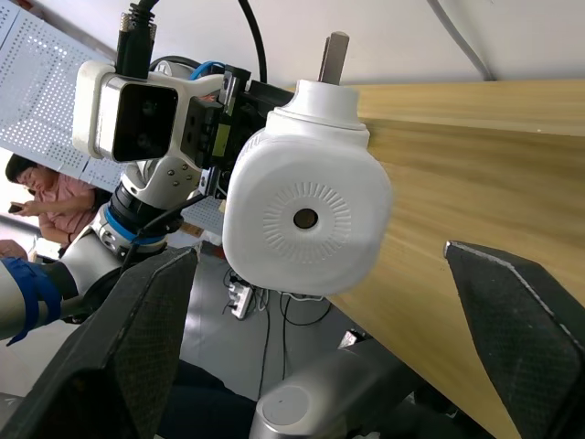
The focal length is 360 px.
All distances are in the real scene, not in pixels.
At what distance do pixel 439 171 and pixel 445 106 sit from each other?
0.092 m

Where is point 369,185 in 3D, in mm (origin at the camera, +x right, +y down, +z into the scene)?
(23, -10, 111)

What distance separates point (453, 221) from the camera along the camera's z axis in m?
0.360

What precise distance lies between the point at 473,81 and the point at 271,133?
423 mm

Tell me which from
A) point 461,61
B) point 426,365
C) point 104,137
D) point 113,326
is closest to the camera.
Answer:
point 113,326

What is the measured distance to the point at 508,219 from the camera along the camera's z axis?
31.9 centimetres

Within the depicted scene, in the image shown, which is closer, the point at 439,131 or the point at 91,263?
the point at 91,263

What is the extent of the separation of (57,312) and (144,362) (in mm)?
311

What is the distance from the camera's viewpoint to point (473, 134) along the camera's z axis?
38.8 cm

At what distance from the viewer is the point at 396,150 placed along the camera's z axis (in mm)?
466

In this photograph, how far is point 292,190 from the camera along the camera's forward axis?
4.33 inches

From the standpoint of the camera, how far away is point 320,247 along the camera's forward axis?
118mm

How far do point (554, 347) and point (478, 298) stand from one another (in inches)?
0.98

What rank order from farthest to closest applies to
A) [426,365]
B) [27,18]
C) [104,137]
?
1. [27,18]
2. [426,365]
3. [104,137]

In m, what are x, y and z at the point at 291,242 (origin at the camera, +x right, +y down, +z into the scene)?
(-0.001, 0.008, 0.117)

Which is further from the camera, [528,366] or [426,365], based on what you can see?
[426,365]

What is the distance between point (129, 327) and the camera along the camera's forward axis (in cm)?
6.3

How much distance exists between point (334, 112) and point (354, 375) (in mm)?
450

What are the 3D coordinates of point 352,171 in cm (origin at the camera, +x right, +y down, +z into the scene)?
(1.8, -1.4, 10.8)

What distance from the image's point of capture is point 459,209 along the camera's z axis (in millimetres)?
360

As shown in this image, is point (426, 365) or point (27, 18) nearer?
point (426, 365)

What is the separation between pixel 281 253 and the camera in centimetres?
11.8

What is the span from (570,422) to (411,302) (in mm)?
308
